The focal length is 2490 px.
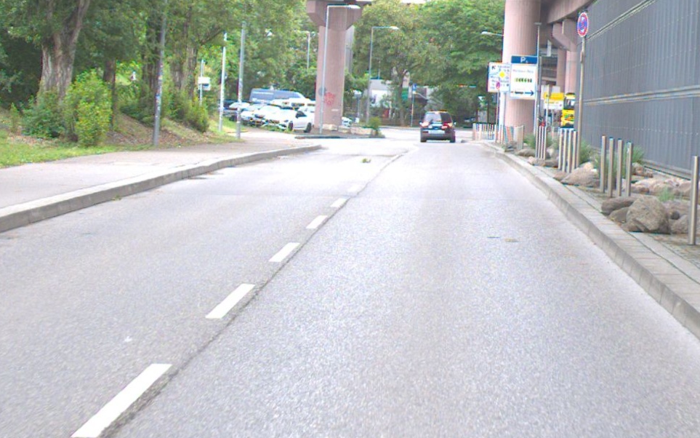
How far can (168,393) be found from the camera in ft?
43.4

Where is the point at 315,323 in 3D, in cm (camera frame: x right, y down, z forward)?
(-24, 72, 1737)

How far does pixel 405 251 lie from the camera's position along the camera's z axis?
25903mm

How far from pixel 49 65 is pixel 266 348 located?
53.1m

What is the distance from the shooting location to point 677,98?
2526 inches

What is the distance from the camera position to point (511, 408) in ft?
41.8

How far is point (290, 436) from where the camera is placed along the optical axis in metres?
11.6

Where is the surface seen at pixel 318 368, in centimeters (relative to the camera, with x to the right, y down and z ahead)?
(-19, 86, 1453)

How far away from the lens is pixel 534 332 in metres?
17.0

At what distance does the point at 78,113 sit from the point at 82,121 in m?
0.25

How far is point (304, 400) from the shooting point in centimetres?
1298

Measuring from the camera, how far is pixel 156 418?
12.2 m

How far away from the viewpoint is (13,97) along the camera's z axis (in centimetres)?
6379

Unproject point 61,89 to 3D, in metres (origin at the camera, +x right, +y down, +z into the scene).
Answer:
(-8.38, -3.73, 72.84)

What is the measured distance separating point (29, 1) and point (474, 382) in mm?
51126
